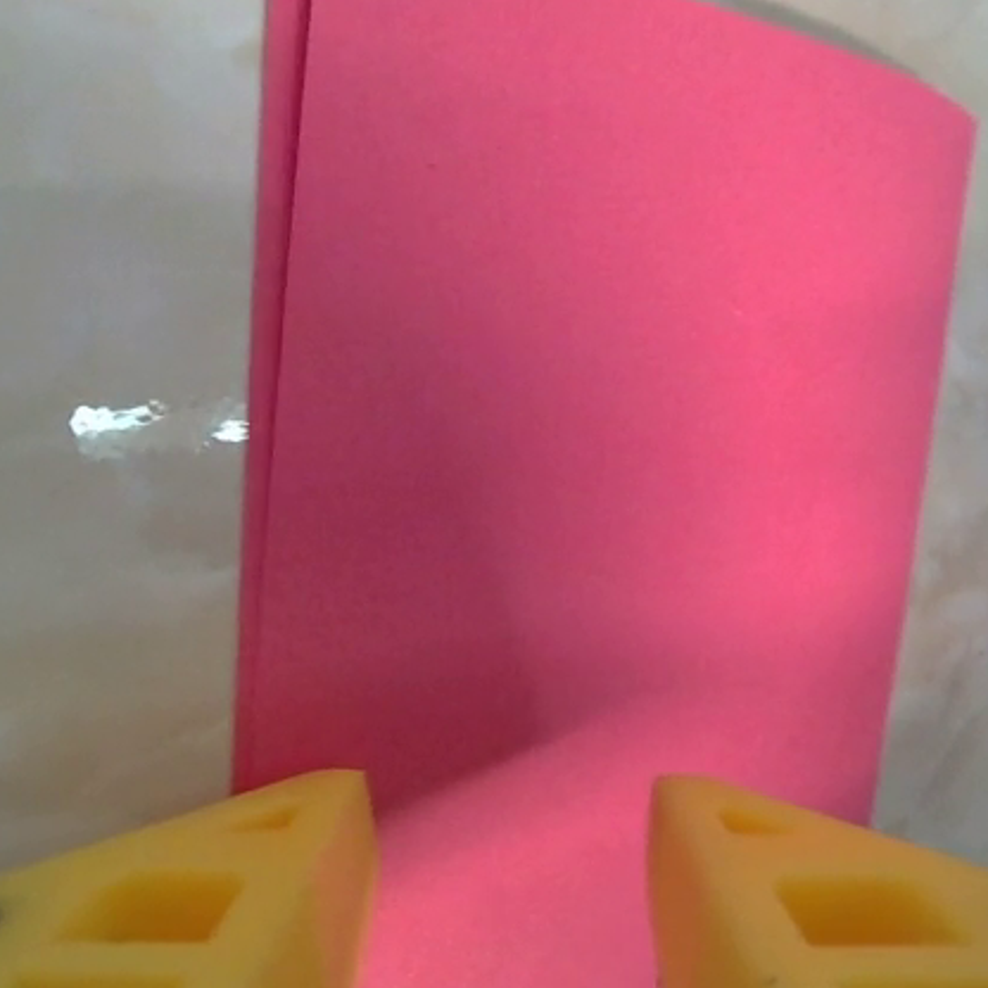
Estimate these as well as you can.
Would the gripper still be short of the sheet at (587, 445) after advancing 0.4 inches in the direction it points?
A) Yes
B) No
A
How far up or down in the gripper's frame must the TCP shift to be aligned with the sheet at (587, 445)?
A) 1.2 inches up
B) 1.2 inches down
A
